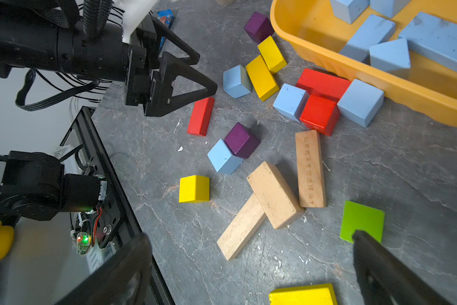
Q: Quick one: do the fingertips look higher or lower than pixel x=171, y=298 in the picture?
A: higher
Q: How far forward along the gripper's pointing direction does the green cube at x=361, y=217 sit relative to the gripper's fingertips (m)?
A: 0.059 m
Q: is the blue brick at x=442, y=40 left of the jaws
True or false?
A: false
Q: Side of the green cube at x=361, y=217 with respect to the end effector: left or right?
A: right
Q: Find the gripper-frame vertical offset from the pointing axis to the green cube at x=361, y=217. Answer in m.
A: down: 0.054 m
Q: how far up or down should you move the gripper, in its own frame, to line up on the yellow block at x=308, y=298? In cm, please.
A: down: 12.7 cm
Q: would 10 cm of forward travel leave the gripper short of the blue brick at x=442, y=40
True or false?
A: true
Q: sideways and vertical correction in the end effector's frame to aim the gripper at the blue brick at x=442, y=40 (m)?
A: right: 0.172 m / up: 0.066 m
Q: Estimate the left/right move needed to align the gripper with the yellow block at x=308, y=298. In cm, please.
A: right: 5.1 cm
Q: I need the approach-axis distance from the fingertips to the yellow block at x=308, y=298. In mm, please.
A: 40 mm
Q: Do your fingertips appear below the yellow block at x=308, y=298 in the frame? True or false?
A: false
